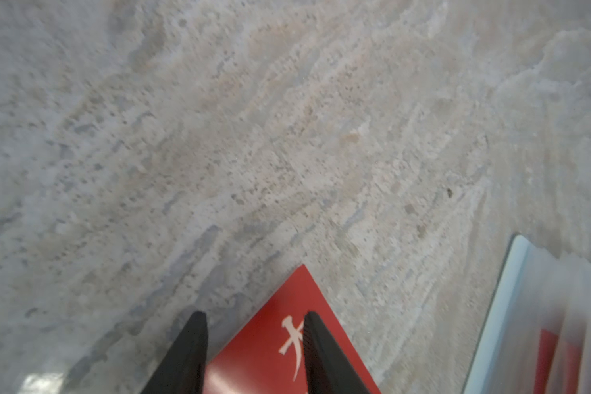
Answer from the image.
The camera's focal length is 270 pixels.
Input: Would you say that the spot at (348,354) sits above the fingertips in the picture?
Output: No
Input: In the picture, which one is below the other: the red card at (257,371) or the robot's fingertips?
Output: The red card at (257,371)
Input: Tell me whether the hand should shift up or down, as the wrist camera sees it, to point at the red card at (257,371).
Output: Down
